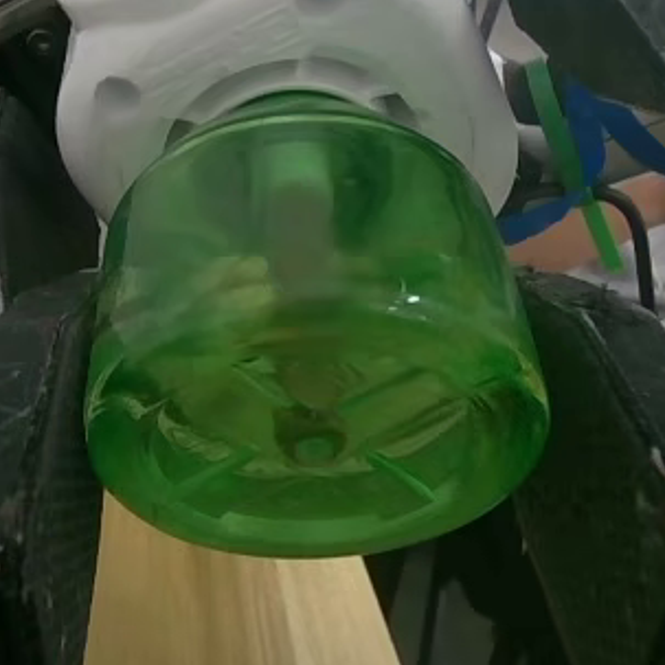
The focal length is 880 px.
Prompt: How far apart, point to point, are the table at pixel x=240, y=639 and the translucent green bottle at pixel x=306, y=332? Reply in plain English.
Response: The real-world distance between the table at pixel x=240, y=639 and the translucent green bottle at pixel x=306, y=332 is approximately 33.5cm.

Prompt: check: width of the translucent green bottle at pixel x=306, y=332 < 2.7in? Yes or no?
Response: yes

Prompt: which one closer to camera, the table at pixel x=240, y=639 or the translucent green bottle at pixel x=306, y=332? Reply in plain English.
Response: Of the translucent green bottle at pixel x=306, y=332 and the table at pixel x=240, y=639, the one nearer the lens is the translucent green bottle.

